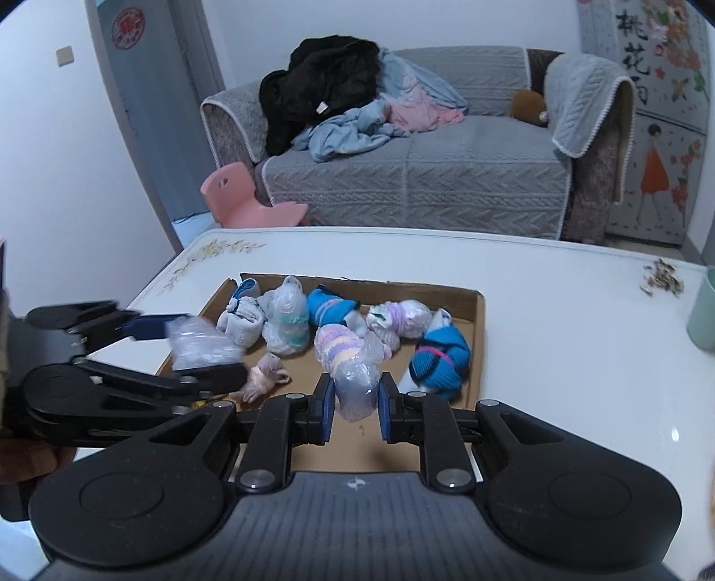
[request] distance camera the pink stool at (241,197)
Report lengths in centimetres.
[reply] Approximately 117.3cm
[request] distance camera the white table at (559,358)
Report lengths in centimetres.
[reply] Approximately 28.3cm
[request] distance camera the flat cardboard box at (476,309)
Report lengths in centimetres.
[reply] Approximately 30.5cm
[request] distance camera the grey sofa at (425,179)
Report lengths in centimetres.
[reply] Approximately 101.6cm
